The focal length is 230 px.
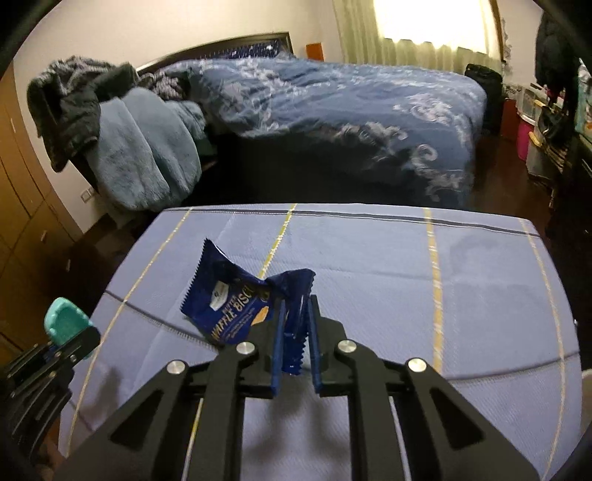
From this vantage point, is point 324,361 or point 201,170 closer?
point 324,361

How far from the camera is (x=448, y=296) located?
15.9 centimetres

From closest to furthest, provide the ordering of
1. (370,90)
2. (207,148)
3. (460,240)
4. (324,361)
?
(324,361) < (460,240) < (370,90) < (207,148)

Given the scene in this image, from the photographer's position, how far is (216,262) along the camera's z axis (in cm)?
17.3

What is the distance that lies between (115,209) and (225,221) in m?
0.400

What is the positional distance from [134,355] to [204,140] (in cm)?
57.3

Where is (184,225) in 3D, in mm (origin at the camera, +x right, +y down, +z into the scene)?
(-159, -29, 292)

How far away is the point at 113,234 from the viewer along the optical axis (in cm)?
128.6

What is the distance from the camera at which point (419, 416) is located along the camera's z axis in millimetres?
44

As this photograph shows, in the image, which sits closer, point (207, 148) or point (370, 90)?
point (370, 90)

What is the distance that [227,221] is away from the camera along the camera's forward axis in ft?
0.912

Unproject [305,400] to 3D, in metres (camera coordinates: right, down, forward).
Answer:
(0.006, 0.104, 0.129)

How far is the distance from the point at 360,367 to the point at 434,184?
0.309 meters

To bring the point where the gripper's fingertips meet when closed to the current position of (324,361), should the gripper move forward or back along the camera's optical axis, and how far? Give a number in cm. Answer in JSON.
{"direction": "back", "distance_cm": 5.7}

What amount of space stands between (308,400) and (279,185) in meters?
0.464

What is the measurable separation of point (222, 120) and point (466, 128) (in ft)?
1.850

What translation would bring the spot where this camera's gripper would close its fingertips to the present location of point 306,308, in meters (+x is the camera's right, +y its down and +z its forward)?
(0.004, -0.004, -0.015)

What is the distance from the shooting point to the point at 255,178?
0.570 meters

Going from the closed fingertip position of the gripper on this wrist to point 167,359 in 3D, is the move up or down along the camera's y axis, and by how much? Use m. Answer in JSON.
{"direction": "down", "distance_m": 0.064}

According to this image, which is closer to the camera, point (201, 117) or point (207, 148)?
point (201, 117)

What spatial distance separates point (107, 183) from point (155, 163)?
0.433 feet

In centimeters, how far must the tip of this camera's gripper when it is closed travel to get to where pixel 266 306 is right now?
2.9

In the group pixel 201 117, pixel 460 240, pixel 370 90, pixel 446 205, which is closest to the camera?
pixel 460 240

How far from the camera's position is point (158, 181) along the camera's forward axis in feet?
1.440

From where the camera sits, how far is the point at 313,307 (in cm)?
10.6

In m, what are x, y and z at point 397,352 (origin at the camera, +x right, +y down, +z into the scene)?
(0.072, 0.077, 0.140)

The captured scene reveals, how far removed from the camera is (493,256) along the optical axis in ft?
0.565
